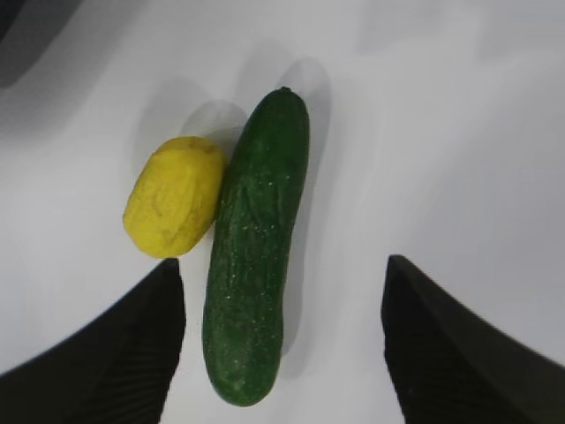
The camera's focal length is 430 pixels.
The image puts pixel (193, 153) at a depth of 207 millimetres.
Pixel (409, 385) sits 100 millimetres from the camera.
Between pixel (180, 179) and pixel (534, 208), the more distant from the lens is pixel (534, 208).
